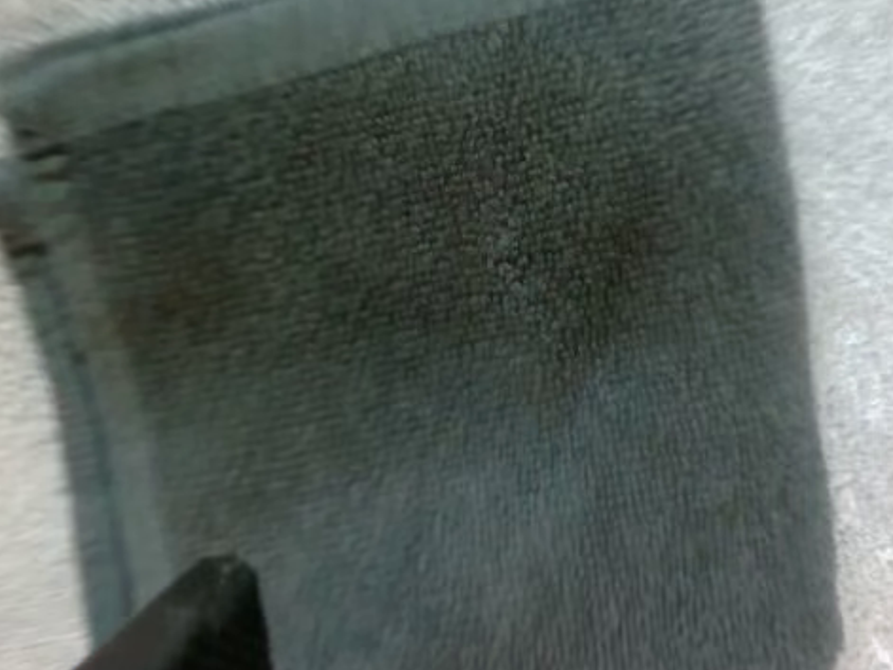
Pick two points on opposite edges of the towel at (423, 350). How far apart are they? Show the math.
True size ~ 14.9 cm
Edges: (62, 413), (799, 285)
Apparent size = sqrt((799 - 62)**2 + (413 - 285)**2) = 748 px
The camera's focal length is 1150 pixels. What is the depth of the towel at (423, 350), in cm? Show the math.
Distance = focal length * true size / apparent size = 1150 * 14.9 / 748 = 22.9 cm
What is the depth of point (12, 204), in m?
0.220
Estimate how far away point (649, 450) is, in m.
0.230
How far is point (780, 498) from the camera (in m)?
0.234
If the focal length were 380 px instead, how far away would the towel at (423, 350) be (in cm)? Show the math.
Distance = focal length * true size / apparent size = 380 * 14.9 / 748 = 7.6 cm
